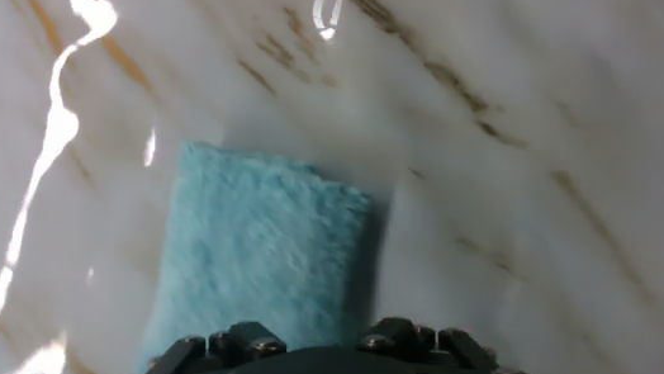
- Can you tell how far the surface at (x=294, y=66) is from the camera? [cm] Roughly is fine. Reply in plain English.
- From the lens, the surface at (x=294, y=66) is about 32 cm away.
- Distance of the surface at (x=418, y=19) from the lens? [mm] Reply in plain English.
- Measured from the camera, the surface at (x=418, y=19) is 310 mm away.
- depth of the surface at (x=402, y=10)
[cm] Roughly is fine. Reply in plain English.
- Measured from the camera, the surface at (x=402, y=10) is 31 cm away.
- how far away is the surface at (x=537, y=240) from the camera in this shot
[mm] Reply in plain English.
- Looking through the camera, the surface at (x=537, y=240) is about 306 mm away.
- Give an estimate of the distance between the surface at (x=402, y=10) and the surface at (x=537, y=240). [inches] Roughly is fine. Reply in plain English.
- The real-world distance between the surface at (x=402, y=10) and the surface at (x=537, y=240) is approximately 6 in.
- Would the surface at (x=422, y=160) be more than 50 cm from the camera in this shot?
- no
